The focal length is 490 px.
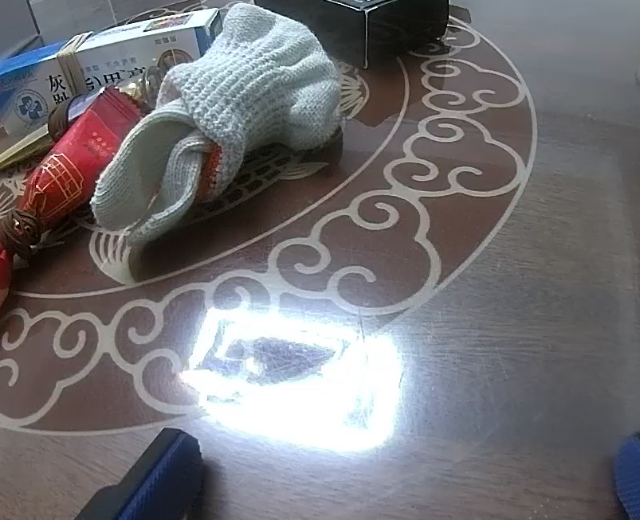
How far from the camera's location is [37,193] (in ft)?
0.58

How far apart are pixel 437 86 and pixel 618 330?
149 mm

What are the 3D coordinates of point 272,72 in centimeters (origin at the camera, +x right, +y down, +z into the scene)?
(-1.8, -6.7, 16.6)

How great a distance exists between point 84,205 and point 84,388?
0.09m

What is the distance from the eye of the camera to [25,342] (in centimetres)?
16.4

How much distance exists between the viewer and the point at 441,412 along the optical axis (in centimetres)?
12.5

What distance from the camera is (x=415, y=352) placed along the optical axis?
0.14 m

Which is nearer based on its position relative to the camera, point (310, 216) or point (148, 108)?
point (310, 216)

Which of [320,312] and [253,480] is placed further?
[320,312]

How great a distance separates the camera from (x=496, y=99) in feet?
0.71

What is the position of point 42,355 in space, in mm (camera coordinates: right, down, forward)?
(-104, 32, 159)

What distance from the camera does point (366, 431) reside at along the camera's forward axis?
12.6 cm

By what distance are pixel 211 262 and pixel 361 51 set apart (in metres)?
0.14

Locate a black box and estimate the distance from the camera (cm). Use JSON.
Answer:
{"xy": [358, 2], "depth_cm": 22.2}

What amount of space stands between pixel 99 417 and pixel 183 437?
0.140 ft

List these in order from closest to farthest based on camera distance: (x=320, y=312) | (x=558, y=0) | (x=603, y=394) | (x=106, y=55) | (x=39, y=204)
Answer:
1. (x=603, y=394)
2. (x=320, y=312)
3. (x=39, y=204)
4. (x=106, y=55)
5. (x=558, y=0)

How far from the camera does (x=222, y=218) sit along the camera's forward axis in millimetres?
186

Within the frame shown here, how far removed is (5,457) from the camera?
5.30 inches
